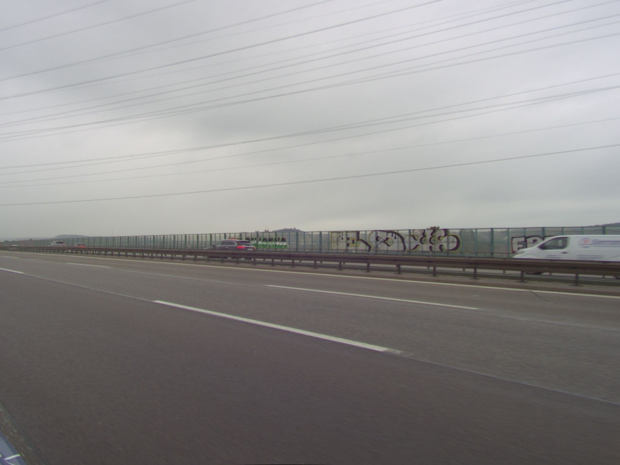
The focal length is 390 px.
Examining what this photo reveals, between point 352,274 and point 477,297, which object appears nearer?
point 477,297

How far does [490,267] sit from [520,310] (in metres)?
4.44

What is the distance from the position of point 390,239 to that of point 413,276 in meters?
22.7

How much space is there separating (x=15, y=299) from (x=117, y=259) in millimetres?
22184

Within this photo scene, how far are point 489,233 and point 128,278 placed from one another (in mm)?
27012

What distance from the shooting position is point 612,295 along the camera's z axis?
7.20 meters

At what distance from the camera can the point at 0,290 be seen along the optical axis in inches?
474

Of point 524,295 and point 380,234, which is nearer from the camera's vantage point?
point 524,295

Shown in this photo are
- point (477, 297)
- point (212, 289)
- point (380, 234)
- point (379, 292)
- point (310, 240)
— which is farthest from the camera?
point (310, 240)

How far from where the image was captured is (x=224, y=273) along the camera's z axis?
17556 mm

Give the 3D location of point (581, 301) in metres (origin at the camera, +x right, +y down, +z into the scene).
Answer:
(6.18, 1.53, 9.23)

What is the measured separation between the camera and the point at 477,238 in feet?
105

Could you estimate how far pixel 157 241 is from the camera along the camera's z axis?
65.4 m

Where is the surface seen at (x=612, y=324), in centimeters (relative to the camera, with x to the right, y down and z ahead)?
(519, 154, 698)

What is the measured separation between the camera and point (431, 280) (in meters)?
13.1

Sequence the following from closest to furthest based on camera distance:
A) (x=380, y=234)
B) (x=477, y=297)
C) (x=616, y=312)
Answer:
(x=616, y=312) → (x=477, y=297) → (x=380, y=234)

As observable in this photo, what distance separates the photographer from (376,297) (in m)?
9.89

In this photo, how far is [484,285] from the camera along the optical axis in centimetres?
1195

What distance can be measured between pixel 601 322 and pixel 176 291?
10.1 metres

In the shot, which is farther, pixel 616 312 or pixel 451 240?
pixel 451 240

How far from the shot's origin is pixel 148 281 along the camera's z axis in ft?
46.2

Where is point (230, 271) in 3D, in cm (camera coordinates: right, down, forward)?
(-385, 185, 1853)

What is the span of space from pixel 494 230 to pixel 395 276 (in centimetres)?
2020
